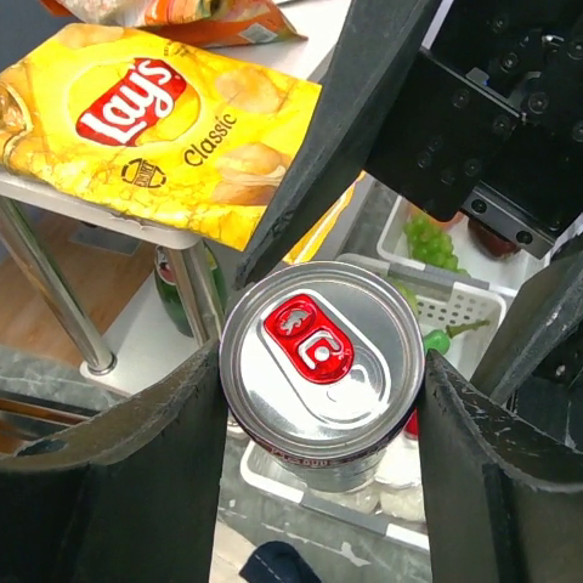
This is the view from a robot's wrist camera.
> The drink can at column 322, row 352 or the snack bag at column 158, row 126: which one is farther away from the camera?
The snack bag.
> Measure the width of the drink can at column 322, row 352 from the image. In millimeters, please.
50 millimeters.
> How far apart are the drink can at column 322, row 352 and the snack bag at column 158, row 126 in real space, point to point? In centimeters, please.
25.9 centimeters.
